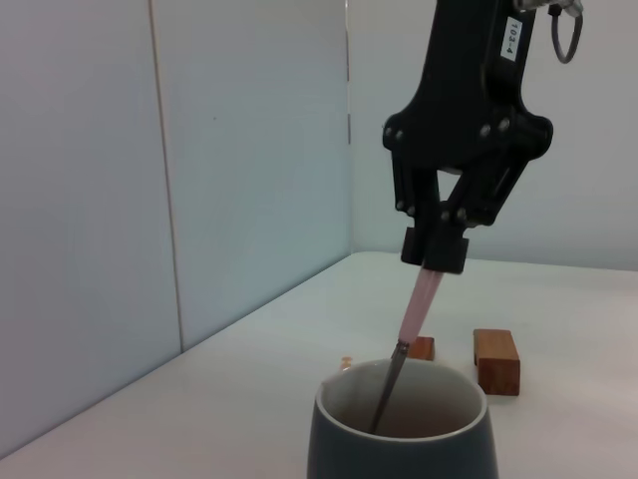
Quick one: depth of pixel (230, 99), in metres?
Roughly 0.595 metres from the viewpoint.
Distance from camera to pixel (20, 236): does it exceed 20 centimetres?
yes
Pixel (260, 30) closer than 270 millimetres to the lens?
no
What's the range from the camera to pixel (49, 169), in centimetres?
Around 42.0 centimetres.
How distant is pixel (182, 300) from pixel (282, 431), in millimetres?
Just about 185 millimetres.
